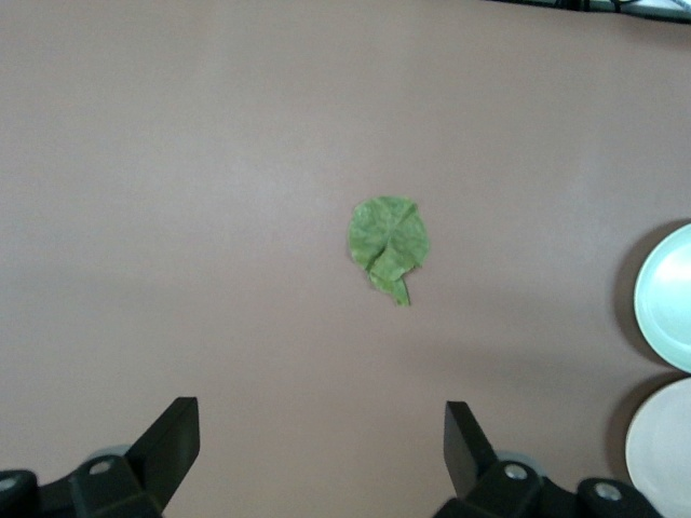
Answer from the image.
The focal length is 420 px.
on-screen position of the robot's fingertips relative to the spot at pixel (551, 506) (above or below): Above.
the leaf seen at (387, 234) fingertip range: 41 cm.
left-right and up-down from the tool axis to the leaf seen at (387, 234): 6 cm to the right, 7 cm up.
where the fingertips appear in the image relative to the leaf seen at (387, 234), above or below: Below.
